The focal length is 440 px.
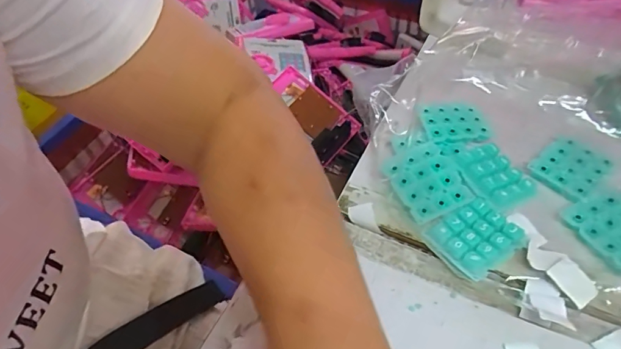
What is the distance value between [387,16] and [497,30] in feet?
2.749

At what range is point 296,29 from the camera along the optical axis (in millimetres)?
896

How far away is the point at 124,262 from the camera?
0.385 m

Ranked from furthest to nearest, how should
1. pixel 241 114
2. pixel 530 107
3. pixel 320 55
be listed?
pixel 320 55
pixel 530 107
pixel 241 114

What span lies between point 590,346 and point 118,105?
325 mm

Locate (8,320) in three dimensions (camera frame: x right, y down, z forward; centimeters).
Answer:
(-13.3, 6.5, 19.5)

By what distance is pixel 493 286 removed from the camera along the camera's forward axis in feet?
0.995

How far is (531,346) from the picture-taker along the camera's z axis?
282 millimetres

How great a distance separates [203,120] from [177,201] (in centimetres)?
53.0

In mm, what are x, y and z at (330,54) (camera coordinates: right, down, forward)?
(40, -241, 890)

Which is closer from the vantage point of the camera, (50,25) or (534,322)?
(50,25)

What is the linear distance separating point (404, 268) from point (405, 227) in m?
0.029

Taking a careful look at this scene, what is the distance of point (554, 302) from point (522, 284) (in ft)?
0.070

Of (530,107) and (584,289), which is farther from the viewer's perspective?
(530,107)

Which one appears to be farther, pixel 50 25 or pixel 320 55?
pixel 320 55

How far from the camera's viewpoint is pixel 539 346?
0.282 m

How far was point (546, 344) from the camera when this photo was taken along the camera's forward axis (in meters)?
0.282

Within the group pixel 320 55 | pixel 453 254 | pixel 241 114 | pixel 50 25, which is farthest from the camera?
pixel 320 55

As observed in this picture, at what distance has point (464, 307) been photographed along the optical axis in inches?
11.83

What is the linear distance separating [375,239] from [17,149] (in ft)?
0.776

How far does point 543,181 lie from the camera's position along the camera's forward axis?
347 mm

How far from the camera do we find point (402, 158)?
35.4cm

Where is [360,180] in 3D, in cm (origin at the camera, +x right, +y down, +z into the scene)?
(4.1, 0.5, 35.9)
